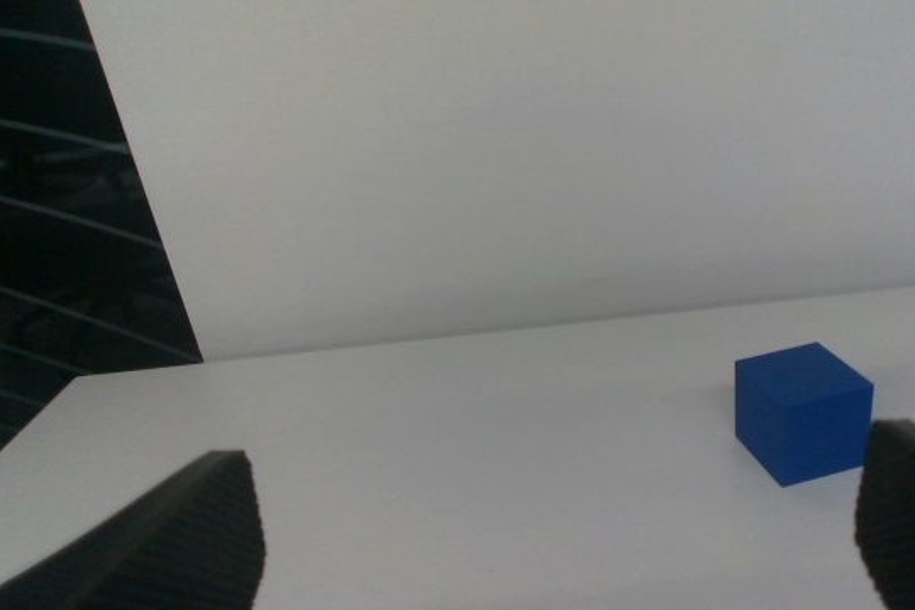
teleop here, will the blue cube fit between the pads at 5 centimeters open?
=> no
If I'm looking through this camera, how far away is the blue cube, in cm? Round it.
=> Close to 39 centimeters.
